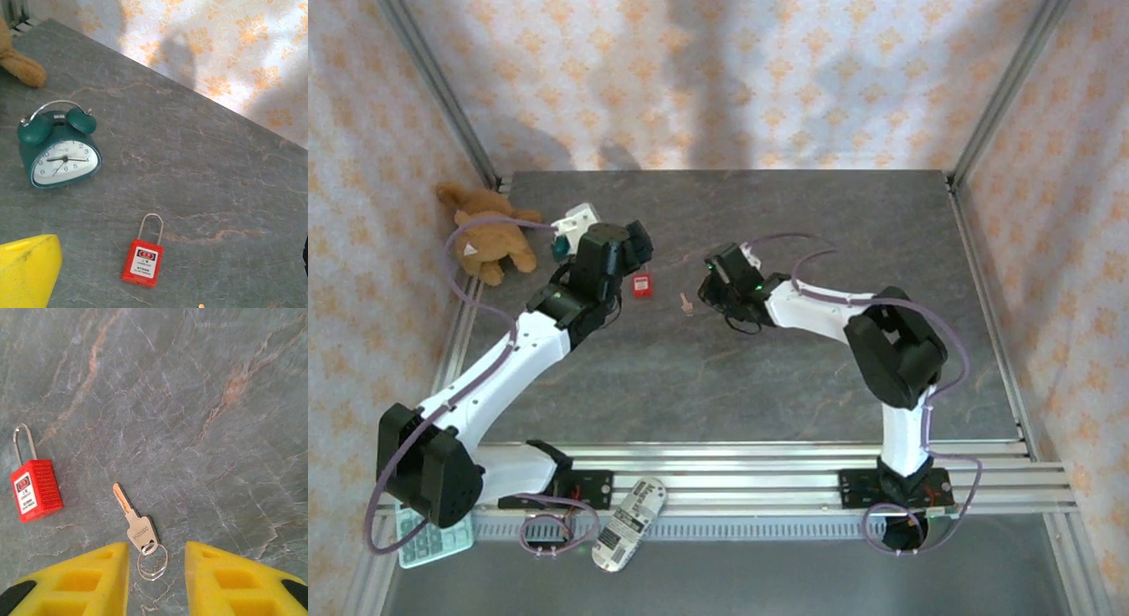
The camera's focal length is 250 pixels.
Straight-line range from the fingertips to the small red padlock at x=143, y=261: 22.3 cm.
Horizontally, the green alarm clock at x=58, y=154 is offset from the gripper to the left.
The camera sees the green alarm clock at x=58, y=154 at a depth of 29.4 cm.
